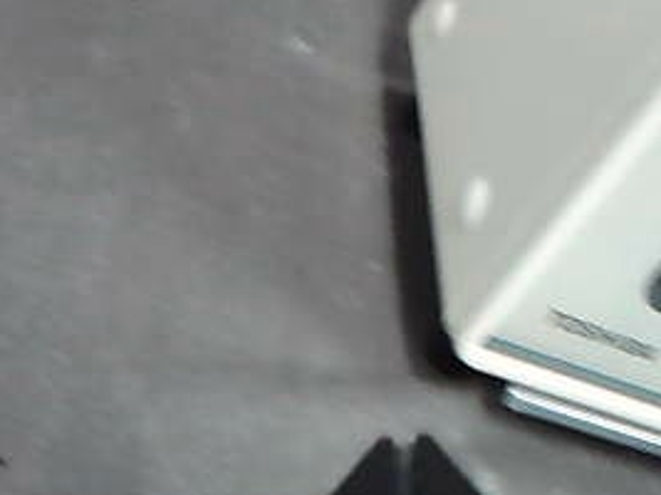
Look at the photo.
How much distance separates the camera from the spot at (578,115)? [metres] Roughly 0.321 metres.
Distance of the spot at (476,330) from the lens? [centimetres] 34.6 centimetres, roughly.
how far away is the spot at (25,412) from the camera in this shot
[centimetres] Estimated at 30.2 centimetres.
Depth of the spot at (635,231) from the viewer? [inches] Close to 12.6 inches.
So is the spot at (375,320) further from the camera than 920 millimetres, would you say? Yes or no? no
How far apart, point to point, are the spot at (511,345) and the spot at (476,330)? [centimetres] Somewhere around 1.4 centimetres.
